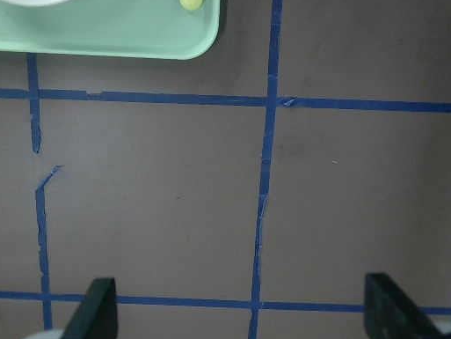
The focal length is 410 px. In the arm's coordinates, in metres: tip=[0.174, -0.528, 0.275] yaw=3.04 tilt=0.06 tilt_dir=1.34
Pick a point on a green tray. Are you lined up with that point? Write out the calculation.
Green tray: at (132, 17)
Spot straight below the gripper: (222, 148)
Error right in the image ≈ -0.087 m
Error up in the image ≈ 0.136 m
Image right, in the arm's axes = (cos(yaw), sin(yaw)) = (cos(3.04), sin(3.04)) = (-0.995, 0.101)
Image up, in the arm's axes = (-sin(yaw), cos(yaw)) = (-0.101, -0.995)
Move = error right × image right + error up × image up = -0.087 × (-0.995, 0.101) + 0.136 × (-0.101, -0.995) = (0.073, -0.144) m
New position = tip + move = (0.174, -0.528) + (0.073, -0.144) = (0.247, -0.672) m
Length of the move = √(0.073² + (-0.144)²) = 0.161 m
Lined up (within 0.02 m)? 0.161 ≥ 0.02, so no
